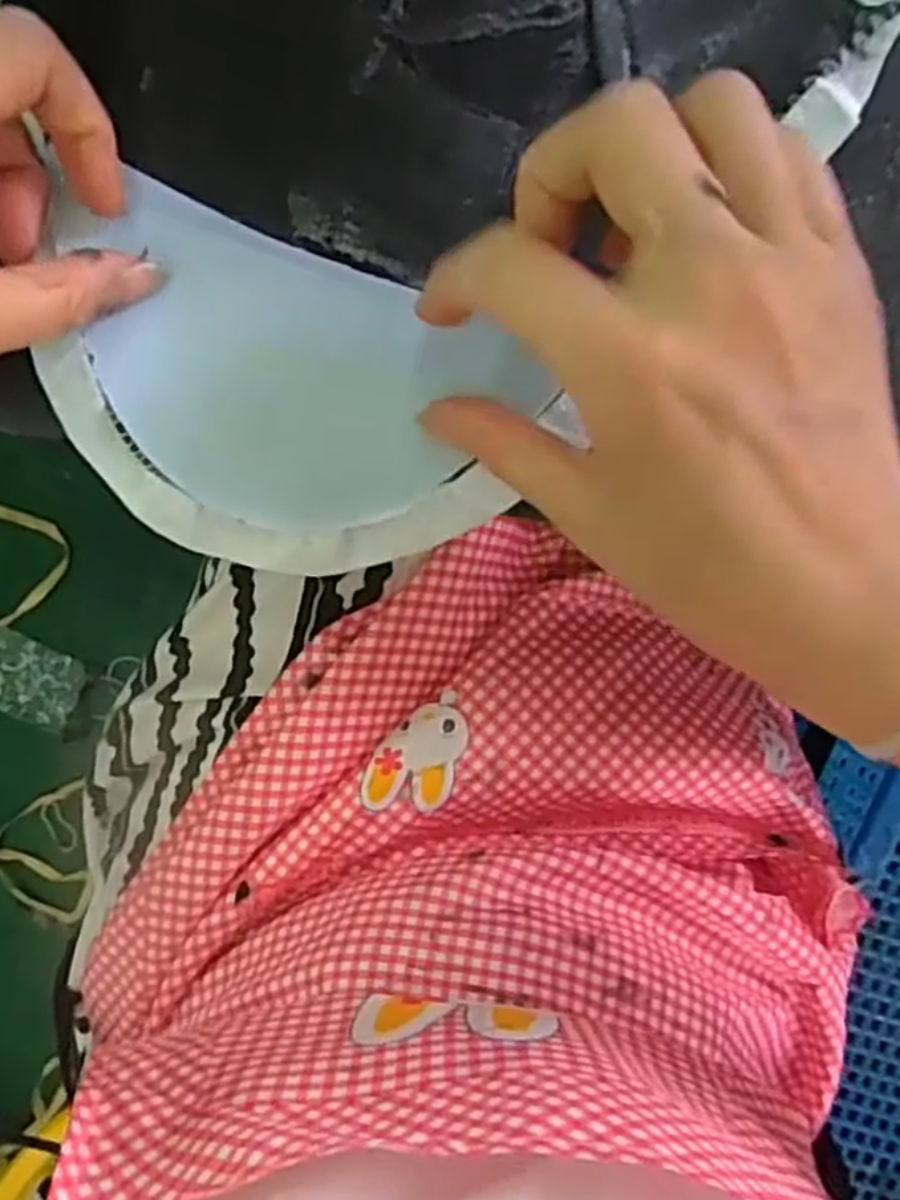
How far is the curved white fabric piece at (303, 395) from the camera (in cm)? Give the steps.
Edge pixels: (50, 202), (577, 427)
Real span ≈ 16.3 cm
Span in pixels = √((577 - 50)² + (427 - 202)²) = 573 px
Focal length ≈ 940 px
Distance from the camera = focal length · real span / span in pixels = 940 · 16.3 / 573 = 26.7 cm
